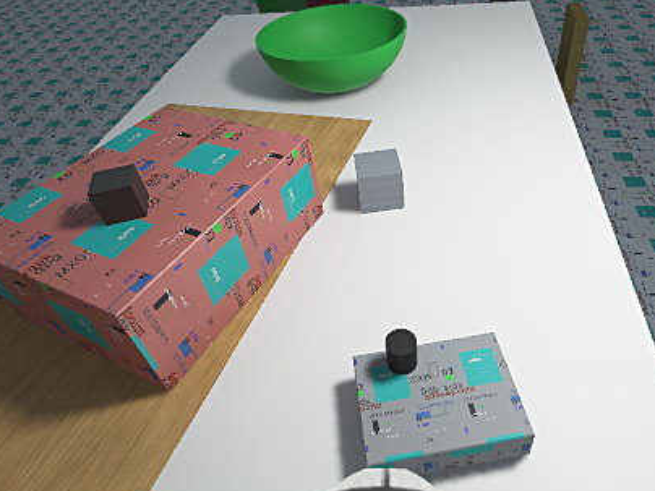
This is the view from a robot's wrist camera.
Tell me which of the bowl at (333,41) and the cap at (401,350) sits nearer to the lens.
I'd say the cap.
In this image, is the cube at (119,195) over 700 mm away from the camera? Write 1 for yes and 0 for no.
0
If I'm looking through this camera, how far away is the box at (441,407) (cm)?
About 27 cm from the camera.
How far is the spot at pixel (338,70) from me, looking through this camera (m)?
About 0.54 m.
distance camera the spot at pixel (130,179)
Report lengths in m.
That's 0.33 m.
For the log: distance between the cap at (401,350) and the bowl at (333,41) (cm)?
Somewhere around 54 cm.
